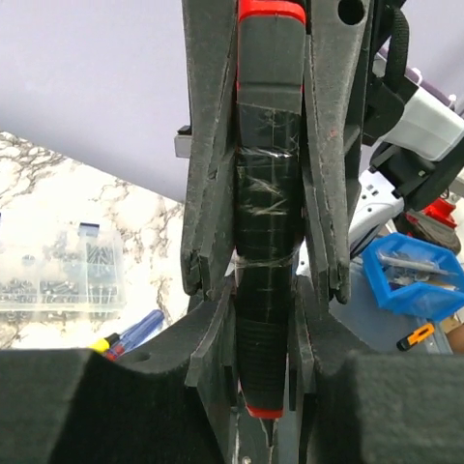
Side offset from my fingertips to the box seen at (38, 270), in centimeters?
For the box seen at (38, 270): 29.3 centimeters to the left.
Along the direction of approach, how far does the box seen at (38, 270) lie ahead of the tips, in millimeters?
183 millimeters ahead.
